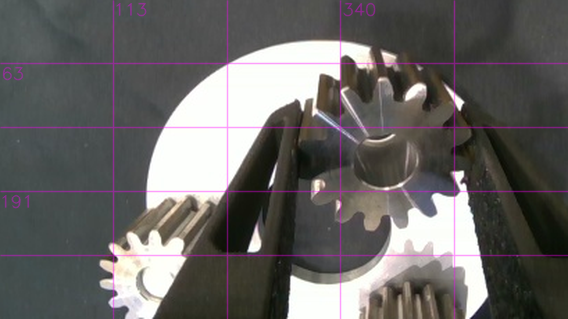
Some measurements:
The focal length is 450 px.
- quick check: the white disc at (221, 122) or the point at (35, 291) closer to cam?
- the white disc at (221, 122)
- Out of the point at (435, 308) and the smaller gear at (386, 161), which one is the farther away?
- the point at (435, 308)
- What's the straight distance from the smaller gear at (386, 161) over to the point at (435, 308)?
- about 8.5cm
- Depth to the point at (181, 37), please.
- about 16.8cm
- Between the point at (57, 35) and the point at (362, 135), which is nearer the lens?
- the point at (362, 135)
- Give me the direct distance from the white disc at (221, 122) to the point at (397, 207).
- about 8.2cm
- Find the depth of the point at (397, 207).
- about 11.3cm
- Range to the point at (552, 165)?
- about 15.7cm
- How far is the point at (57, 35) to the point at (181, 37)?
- about 4.8cm
